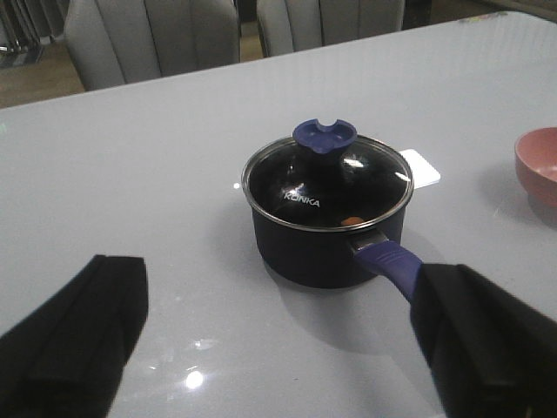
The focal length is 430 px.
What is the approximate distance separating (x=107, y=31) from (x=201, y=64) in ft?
0.912

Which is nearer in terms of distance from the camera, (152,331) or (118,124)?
(152,331)

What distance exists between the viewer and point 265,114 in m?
0.745

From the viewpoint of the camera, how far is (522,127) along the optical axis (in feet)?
2.123

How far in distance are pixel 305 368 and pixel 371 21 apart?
127.5 cm

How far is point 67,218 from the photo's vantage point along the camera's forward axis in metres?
0.550

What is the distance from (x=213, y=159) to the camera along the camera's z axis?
638 mm

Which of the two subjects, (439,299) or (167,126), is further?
(167,126)

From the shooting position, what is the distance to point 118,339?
0.282ft

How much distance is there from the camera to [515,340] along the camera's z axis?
0.076m

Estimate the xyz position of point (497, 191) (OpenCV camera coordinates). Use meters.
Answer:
(0.269, 0.002, 0.530)

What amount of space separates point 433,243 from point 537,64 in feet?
1.869

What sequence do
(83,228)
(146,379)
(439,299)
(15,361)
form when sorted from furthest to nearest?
(83,228), (146,379), (439,299), (15,361)

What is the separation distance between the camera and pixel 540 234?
1.531 ft

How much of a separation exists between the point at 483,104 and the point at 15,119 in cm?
82.4

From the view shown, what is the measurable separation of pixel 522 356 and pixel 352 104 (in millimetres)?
708

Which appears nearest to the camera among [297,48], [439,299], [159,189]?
[439,299]

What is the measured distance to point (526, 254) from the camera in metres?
0.445

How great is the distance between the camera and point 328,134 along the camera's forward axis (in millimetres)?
411

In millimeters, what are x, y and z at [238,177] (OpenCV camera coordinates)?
(-56, -17, 594)

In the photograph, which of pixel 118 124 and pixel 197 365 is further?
pixel 118 124

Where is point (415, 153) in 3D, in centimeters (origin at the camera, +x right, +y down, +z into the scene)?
(19.5, -5.1, 61.2)

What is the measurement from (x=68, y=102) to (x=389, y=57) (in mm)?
652
